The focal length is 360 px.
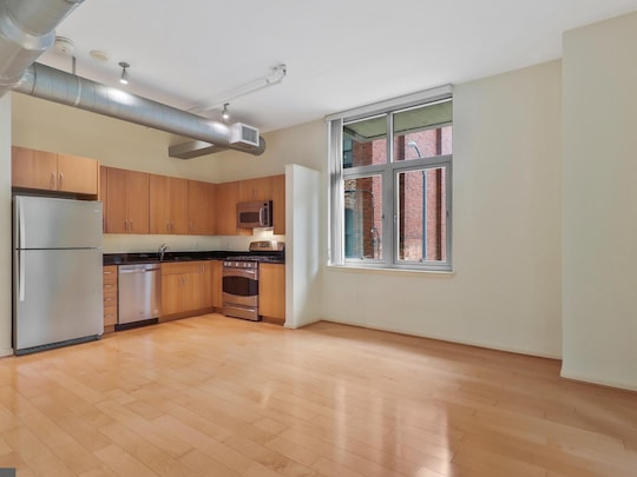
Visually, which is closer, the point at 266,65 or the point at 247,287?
the point at 266,65

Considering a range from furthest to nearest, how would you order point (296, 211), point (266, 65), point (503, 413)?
point (296, 211), point (266, 65), point (503, 413)

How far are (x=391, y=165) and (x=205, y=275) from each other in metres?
3.37

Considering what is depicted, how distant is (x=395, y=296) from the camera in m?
4.72

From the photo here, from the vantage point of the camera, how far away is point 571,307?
10.4 feet

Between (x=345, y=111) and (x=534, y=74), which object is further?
(x=345, y=111)

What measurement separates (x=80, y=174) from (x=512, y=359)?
17.5 ft

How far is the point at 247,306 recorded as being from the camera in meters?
5.44

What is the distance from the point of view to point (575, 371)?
3146 millimetres

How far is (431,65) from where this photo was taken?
379 cm

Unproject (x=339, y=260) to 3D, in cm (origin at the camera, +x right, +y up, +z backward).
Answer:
(31, -34, -542)

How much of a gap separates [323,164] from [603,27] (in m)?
3.36

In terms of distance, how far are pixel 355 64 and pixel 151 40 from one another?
1.95m

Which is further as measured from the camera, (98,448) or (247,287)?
(247,287)

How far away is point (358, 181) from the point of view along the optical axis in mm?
5274

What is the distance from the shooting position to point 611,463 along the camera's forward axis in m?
1.98

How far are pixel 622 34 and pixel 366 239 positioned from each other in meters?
3.28

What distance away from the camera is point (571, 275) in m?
3.16

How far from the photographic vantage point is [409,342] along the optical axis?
4.32 metres

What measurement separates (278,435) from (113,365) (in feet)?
6.95

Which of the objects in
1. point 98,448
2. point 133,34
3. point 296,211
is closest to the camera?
point 98,448

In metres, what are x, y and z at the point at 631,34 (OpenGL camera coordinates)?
(2.54, 1.65, -2.99)

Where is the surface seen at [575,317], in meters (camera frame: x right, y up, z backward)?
(2.22, -0.69, -3.15)
